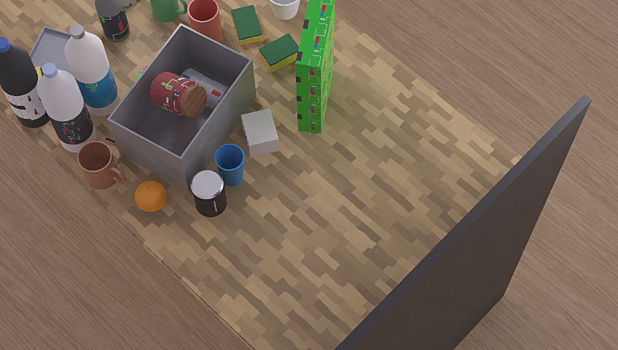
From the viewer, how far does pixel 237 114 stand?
258.1cm

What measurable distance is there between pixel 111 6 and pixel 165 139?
0.34 m

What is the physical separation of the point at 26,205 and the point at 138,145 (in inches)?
43.84

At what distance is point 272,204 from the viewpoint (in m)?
2.52

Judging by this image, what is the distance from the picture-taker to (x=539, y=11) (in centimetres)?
374.0

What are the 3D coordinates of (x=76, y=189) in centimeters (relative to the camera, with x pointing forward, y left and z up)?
(345.5, 74.8, -4.8)

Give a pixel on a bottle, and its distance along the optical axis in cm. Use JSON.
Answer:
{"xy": [65, 108], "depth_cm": 240.0}

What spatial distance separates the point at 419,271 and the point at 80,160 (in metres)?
0.89

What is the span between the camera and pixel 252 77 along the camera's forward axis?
100.62 inches

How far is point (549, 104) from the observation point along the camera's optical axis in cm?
357.6

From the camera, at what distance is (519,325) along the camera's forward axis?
10.636 ft

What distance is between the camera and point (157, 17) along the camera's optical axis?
273.6 cm

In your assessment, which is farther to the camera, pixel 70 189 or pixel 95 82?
pixel 70 189

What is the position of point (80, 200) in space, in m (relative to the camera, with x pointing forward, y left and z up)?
(3.439, 0.730, -0.080)

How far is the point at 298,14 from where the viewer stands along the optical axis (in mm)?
2752

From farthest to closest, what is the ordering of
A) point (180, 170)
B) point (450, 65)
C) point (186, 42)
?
point (450, 65)
point (186, 42)
point (180, 170)

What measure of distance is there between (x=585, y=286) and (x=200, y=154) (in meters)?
1.42

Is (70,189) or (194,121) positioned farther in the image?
(70,189)

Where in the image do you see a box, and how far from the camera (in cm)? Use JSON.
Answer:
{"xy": [260, 133], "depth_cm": 253.3}
